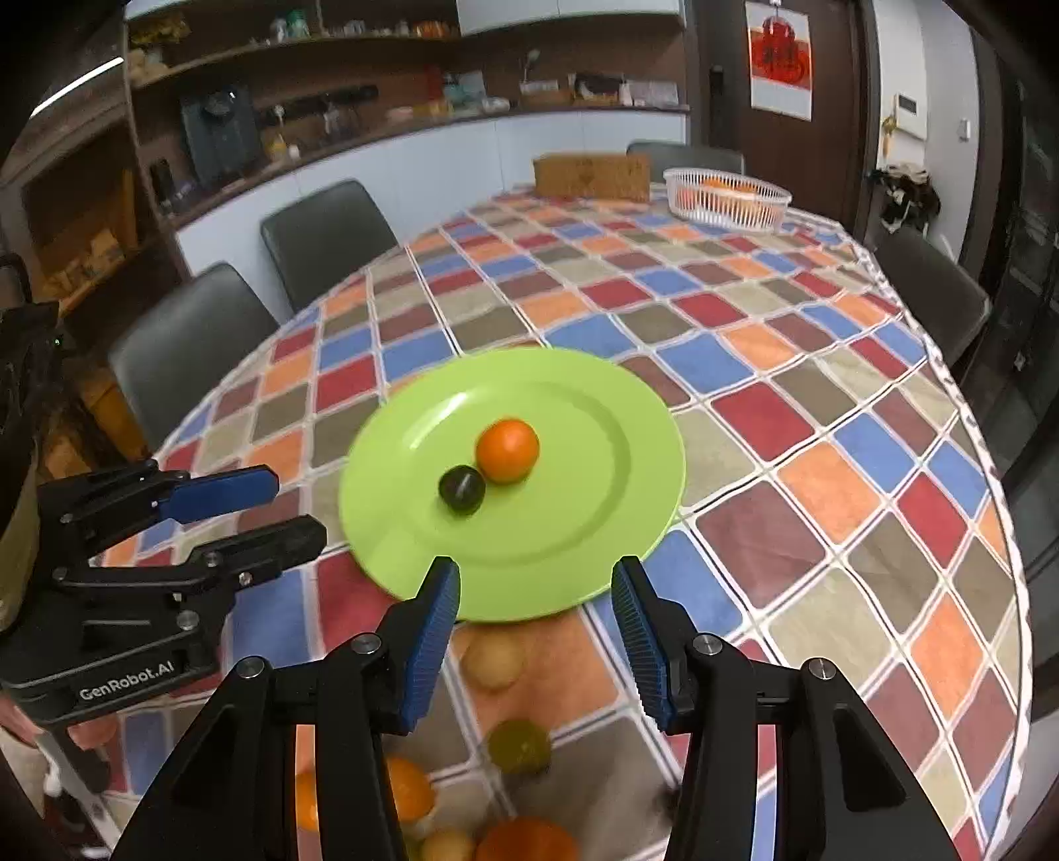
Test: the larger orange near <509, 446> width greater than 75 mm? No.
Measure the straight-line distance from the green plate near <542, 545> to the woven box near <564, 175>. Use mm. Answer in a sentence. The woven box near <564, 175> lies at a distance from the green plate near <542, 545> of about 836 mm.
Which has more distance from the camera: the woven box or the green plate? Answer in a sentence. For the green plate versus the woven box, the deeper object is the woven box.
